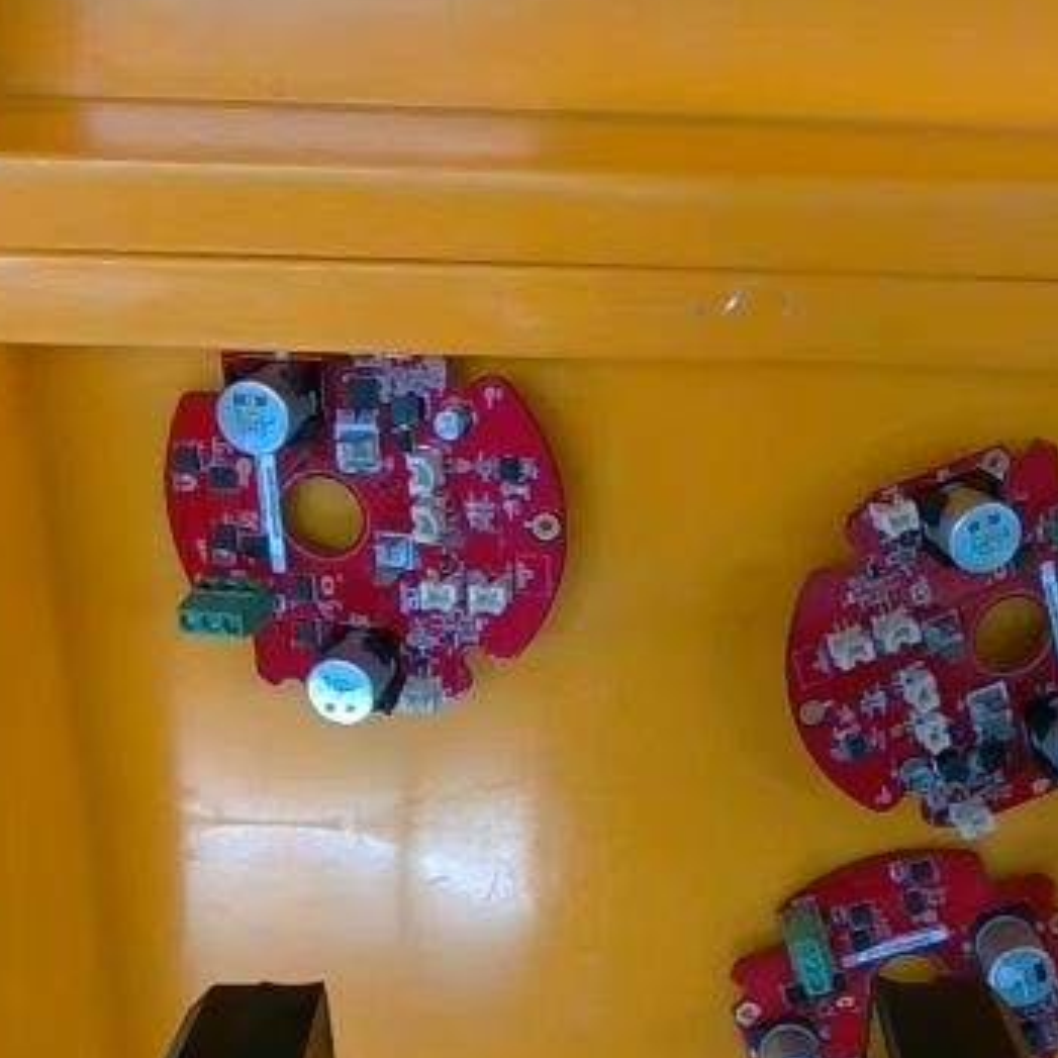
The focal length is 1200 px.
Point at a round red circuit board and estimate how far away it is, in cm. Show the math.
Position in the image: (456, 522)
Edge pixels: (174, 533), (565, 533)
Apparent span = 565 - 174 = 391 px
Physical span ≈ 8.9 cm
Depth = focal length × physical span / apparent span = 1200 × 8.9 / 391 = 27.3 cm
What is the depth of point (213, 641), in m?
0.282
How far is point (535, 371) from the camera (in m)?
0.259
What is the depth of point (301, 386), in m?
0.247
